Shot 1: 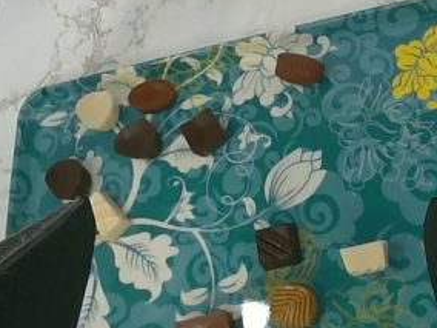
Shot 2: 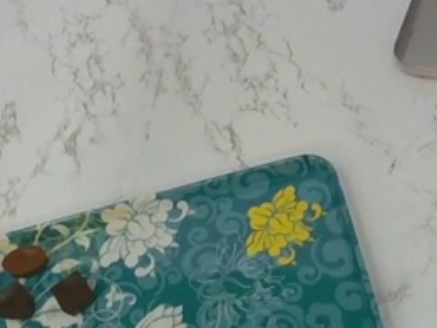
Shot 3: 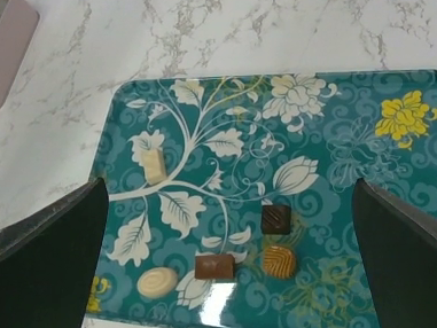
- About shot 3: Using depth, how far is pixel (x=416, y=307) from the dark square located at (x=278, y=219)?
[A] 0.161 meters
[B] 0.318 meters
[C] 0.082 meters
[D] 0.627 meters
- B
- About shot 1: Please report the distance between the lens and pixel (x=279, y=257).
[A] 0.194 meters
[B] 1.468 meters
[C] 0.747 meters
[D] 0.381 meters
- D
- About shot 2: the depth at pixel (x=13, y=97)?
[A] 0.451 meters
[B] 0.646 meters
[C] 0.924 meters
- B
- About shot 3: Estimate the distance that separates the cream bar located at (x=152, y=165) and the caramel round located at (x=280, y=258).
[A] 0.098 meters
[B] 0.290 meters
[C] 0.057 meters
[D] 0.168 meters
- D
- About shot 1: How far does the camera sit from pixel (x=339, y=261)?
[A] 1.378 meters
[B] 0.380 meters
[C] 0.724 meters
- B
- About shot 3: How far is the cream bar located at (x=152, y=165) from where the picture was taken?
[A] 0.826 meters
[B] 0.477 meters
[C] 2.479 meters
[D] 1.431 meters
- B
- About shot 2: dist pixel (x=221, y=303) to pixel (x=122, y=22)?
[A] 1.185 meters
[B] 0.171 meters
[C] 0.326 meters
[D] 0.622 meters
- C
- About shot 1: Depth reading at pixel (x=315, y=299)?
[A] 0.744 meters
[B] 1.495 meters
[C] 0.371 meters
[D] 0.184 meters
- C
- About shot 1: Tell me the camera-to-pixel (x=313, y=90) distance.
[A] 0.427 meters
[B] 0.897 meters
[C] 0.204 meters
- A
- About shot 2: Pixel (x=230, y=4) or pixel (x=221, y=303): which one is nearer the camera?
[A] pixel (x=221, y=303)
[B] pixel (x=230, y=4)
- A
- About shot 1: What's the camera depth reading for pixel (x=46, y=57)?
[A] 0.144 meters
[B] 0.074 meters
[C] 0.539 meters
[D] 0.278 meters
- C
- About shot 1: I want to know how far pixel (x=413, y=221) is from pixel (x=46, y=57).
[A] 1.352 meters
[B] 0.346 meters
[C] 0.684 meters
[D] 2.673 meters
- B
